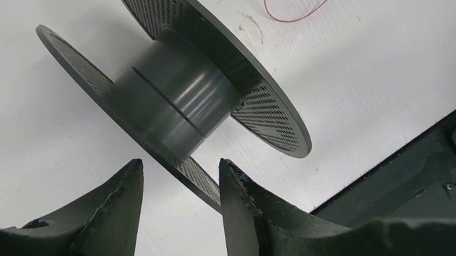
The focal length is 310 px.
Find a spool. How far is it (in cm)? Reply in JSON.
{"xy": [196, 81], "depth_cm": 16.7}
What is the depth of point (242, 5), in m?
0.339
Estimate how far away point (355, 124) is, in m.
0.374
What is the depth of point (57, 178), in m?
0.342
